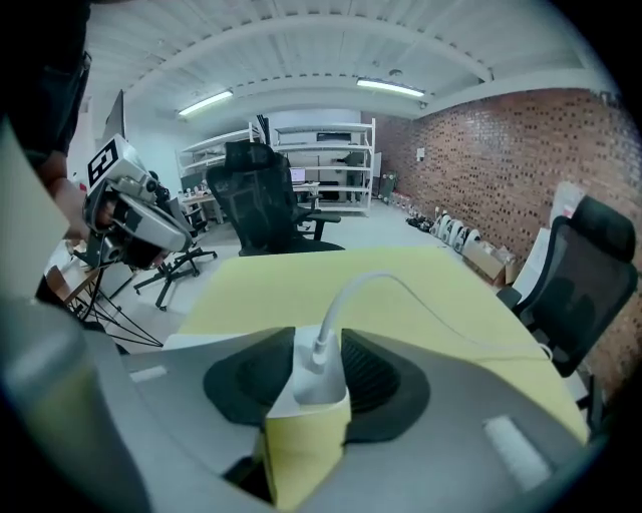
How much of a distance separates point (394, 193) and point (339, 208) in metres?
1.90

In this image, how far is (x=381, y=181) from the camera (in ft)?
14.92

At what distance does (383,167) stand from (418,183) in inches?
79.68

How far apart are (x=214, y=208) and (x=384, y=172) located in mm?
5118

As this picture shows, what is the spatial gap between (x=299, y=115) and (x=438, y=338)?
272.32 inches

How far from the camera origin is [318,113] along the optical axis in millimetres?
4497

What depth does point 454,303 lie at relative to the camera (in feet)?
0.71

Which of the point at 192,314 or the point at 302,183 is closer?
the point at 192,314

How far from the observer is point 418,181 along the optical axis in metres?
2.98

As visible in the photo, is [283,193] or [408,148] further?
[408,148]

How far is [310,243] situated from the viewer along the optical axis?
108.5 cm

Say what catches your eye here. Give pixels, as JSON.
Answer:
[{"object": "charger", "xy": [313, 377]}, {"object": "cable", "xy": [401, 285]}]

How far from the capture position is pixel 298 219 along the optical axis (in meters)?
1.57

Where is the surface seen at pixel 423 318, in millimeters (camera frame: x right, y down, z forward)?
(164, 100, 202)

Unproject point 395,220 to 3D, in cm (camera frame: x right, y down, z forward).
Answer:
(159.5, -70.7, 294.5)

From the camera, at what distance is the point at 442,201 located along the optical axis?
234.6 centimetres

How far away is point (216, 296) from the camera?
254 millimetres

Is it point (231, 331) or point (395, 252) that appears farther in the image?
point (395, 252)
